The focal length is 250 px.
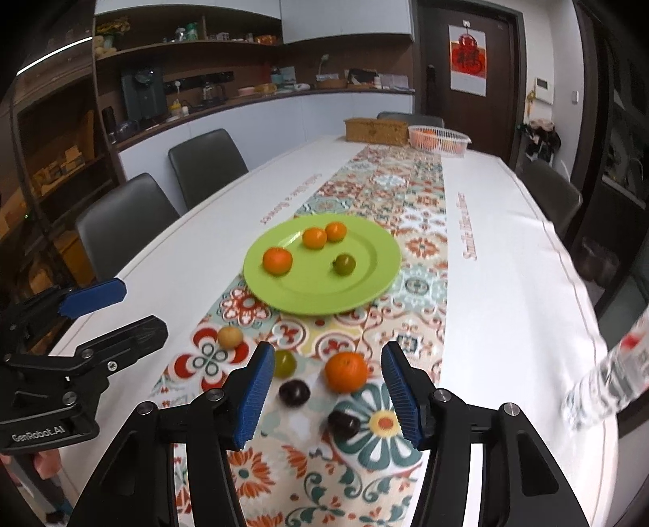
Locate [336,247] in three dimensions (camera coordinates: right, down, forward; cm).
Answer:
(1.1, -4.8, 37.6)

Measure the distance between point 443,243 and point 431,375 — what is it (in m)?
0.239

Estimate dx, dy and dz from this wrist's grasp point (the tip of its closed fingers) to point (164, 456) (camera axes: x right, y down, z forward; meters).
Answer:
(-0.053, 0.020, -0.078)

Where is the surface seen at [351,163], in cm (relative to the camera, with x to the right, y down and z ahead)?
(6.9, -35.4, 70.8)

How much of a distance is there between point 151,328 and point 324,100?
2.104 meters

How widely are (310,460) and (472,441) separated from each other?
16.2 centimetres

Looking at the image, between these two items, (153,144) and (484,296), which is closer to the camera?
(484,296)

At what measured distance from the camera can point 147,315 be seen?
305mm

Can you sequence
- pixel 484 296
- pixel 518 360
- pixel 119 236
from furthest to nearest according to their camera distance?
pixel 119 236 > pixel 484 296 > pixel 518 360

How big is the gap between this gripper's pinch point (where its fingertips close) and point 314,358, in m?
0.130

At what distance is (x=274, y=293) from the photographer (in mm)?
300

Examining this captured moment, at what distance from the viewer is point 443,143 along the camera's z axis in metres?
0.780

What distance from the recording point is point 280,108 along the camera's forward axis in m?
1.453

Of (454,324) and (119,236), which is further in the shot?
(119,236)

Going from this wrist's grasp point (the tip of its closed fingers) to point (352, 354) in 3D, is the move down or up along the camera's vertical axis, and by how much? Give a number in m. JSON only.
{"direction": "down", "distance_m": 0.031}

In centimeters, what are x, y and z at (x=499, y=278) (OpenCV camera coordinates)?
(25.6, -0.1, 31.3)

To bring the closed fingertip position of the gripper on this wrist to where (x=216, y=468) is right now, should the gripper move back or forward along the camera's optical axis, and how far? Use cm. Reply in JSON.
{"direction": "back", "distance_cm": 8.4}

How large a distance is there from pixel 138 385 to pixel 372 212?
48.0cm

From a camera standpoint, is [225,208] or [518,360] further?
[225,208]

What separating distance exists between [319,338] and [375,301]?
8.3 cm

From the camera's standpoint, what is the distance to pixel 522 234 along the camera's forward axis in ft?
1.308

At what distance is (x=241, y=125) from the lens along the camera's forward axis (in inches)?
46.88

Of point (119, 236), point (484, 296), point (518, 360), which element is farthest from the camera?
point (119, 236)

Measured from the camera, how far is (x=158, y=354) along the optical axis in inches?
10.02

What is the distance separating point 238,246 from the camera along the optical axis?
1.355ft

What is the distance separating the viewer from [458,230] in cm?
40.6

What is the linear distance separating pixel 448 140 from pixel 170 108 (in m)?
1.516
